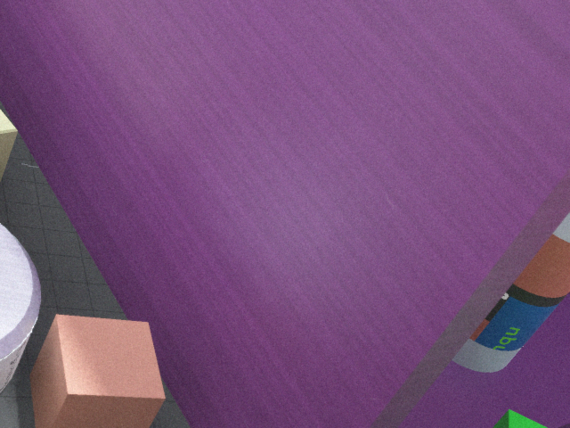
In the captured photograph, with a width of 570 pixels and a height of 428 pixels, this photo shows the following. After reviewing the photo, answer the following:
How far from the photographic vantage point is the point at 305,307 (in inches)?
12.71

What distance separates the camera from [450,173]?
0.274 metres

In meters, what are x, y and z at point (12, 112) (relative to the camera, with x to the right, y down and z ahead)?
(-0.124, -0.046, 0.464)

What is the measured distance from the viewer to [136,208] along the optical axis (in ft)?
1.287

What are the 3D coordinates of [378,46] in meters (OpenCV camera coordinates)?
(0.027, -0.048, 0.290)

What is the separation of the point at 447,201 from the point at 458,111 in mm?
25

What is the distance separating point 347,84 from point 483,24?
52 mm

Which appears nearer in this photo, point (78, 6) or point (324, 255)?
point (324, 255)

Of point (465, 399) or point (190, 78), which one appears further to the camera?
point (465, 399)

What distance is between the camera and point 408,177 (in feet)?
0.937

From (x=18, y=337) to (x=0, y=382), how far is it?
2.0 cm

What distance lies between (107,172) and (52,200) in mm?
43

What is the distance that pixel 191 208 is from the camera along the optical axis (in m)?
0.365

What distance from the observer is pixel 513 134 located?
0.257 metres

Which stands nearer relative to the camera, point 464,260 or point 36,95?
point 464,260

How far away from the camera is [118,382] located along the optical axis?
334 mm

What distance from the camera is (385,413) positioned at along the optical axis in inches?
11.97
